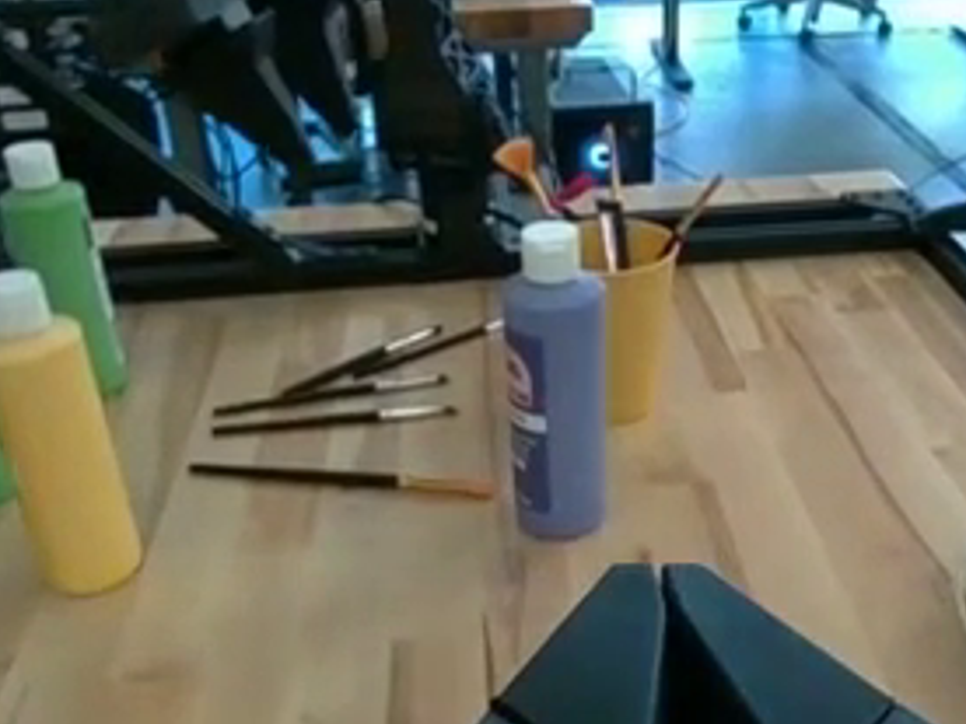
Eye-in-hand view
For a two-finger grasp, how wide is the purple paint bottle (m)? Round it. ~0.05 m.
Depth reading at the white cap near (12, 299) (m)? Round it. ~0.50 m.
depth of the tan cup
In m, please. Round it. ~0.64 m.
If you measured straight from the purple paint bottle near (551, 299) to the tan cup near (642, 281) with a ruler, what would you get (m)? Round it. ~0.12 m.
